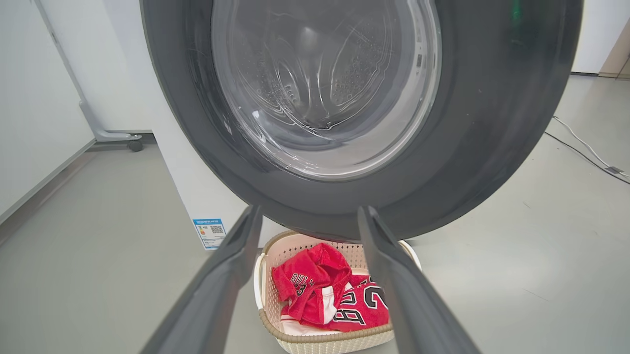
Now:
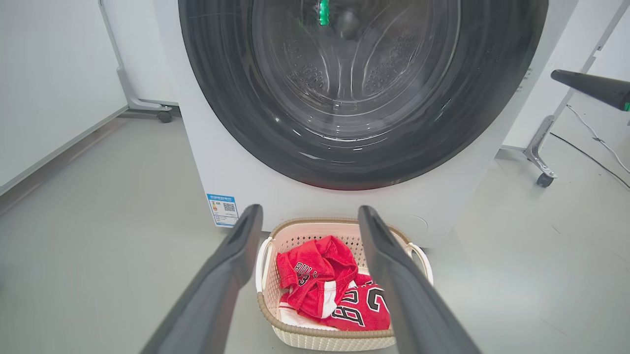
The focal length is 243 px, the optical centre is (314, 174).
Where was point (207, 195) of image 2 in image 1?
[193, 221]
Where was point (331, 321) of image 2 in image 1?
[333, 325]
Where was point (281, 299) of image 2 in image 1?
[282, 312]
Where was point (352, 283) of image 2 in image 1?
[348, 285]
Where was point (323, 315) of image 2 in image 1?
[324, 321]
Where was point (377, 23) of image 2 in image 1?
[336, 37]
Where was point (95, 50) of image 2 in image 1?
[54, 87]
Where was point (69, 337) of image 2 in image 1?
out of view
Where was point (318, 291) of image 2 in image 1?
[317, 298]
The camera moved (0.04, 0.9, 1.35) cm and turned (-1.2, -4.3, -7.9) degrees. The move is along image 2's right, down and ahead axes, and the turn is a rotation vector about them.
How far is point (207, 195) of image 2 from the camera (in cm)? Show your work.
Match in image 1: (193, 221)
Lens distortion: small
With the camera's turn undone = (193, 221) rotated by (1.2, 4.3, 7.9) degrees = (211, 199)
Disparity in x = 211 - 207 = 4 px, too small to triangulate
Depth by eye ≈ 54.0 cm
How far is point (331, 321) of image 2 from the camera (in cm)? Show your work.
Match in image 1: (333, 325)
Lens distortion: small
With the camera's turn undone = (333, 325) rotated by (1.2, 4.3, 7.9) degrees = (331, 321)
Disparity in x = 331 - 331 = 0 px, too small to triangulate
Depth by eye ≈ 40.0 cm
